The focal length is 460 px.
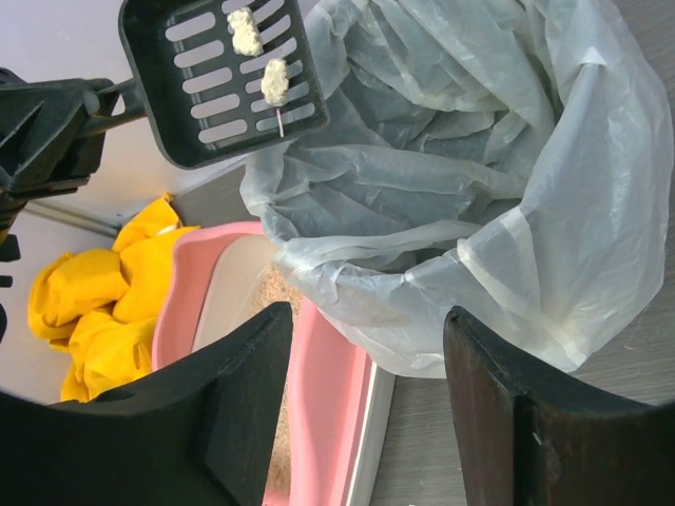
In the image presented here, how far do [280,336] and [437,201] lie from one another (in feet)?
0.874

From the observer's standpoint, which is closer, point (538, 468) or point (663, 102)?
point (538, 468)

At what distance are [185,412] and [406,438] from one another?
45.2 cm

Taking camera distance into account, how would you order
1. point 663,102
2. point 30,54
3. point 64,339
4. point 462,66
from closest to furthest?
point 663,102, point 462,66, point 30,54, point 64,339

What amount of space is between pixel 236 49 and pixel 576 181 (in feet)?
0.644

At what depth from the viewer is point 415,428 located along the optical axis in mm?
473

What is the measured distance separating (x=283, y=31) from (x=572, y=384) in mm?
237

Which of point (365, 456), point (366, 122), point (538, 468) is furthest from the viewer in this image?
point (365, 456)

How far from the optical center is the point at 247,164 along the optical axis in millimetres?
326

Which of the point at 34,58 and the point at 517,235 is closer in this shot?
the point at 517,235

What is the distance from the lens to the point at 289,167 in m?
0.329

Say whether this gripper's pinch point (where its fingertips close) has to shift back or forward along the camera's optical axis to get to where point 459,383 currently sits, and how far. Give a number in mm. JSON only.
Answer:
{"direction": "back", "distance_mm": 31}

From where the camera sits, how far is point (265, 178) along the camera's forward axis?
31.7cm

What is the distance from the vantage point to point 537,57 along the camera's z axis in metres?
0.289

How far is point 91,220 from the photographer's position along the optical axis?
0.985 meters

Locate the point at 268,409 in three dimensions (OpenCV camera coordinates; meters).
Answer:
(-0.018, 0.041, 0.120)

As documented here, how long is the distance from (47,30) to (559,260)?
61.9 cm

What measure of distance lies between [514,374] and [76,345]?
859 millimetres

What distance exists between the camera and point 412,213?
36.6 cm

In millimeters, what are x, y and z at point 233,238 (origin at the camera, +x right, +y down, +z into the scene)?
(-127, -18, 580)

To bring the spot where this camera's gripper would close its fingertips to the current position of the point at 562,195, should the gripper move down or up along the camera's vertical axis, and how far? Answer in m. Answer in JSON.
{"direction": "up", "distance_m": 0.046}

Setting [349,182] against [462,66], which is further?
[349,182]

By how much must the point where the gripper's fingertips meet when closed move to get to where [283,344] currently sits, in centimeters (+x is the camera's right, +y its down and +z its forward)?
(-2.5, 0.7, -1.0)

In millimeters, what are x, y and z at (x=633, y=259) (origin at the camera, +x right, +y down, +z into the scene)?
(159, 4, 232)

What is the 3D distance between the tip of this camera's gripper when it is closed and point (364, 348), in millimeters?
195

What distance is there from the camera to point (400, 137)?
40.6cm

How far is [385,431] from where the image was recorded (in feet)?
1.618
